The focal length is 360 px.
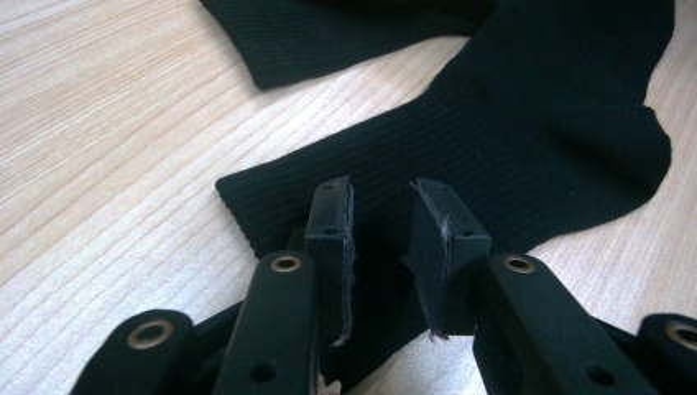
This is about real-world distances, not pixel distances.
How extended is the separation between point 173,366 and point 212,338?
0.041 ft

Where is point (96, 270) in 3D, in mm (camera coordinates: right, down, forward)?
(-76, 23, 108)

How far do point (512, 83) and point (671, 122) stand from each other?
75 millimetres

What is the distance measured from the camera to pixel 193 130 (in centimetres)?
13.5

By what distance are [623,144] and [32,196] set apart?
0.21m

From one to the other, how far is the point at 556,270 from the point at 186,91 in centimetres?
15.3

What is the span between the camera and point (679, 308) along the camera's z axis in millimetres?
117

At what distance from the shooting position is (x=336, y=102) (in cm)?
14.7

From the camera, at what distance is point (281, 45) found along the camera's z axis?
6.01 inches

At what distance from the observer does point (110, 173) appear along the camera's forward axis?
0.12 m

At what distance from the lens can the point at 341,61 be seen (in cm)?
15.6

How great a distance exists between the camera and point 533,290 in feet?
0.20

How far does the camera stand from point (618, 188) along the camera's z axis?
13.6 centimetres

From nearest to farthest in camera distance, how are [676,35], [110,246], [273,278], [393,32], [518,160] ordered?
[273,278] → [110,246] → [518,160] → [393,32] → [676,35]

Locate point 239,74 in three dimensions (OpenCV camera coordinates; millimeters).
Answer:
(-45, -51, 150)

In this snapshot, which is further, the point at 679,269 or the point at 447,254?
the point at 679,269

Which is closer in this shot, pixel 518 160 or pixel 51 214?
pixel 51 214

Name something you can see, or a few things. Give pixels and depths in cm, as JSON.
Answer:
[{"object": "black sock", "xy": [526, 155], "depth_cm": 14.0}]
